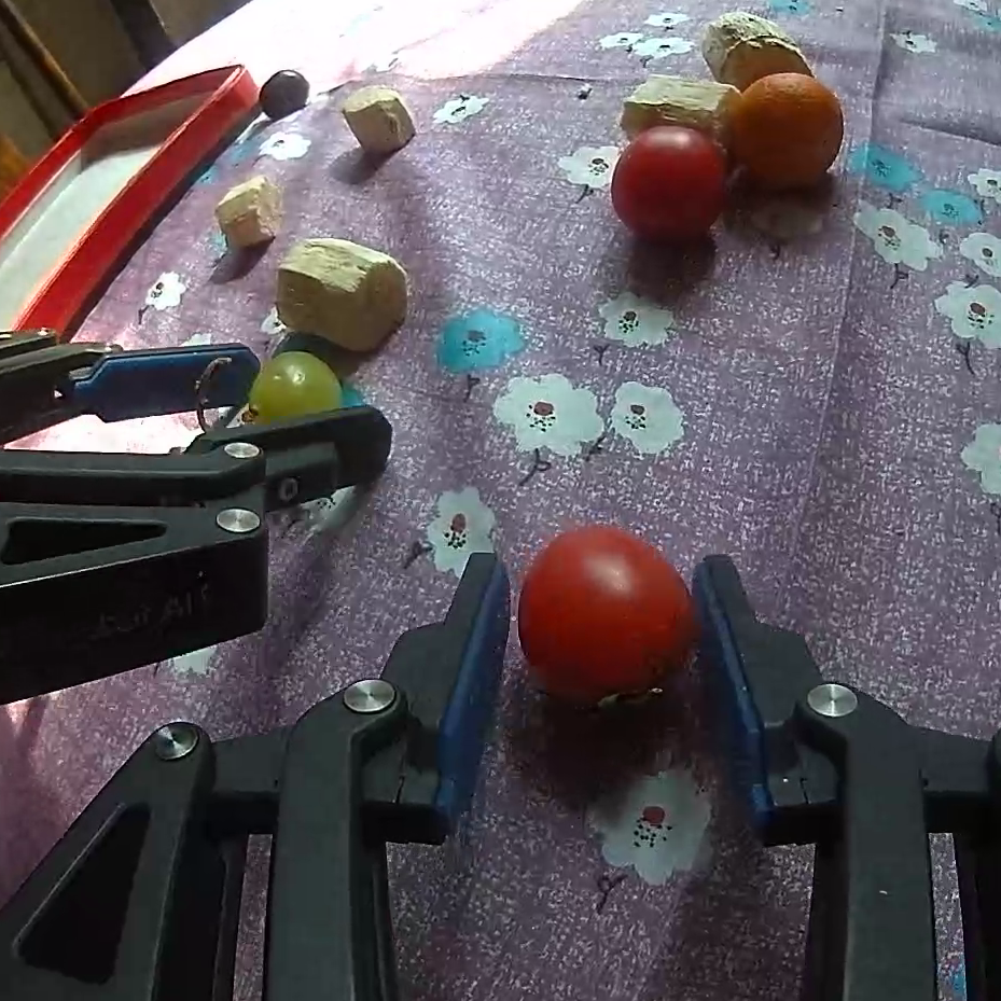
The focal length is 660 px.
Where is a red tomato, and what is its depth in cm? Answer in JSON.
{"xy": [607, 616], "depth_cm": 10.1}
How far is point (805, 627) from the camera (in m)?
0.118
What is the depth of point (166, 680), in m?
0.133
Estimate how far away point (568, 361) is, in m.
0.167
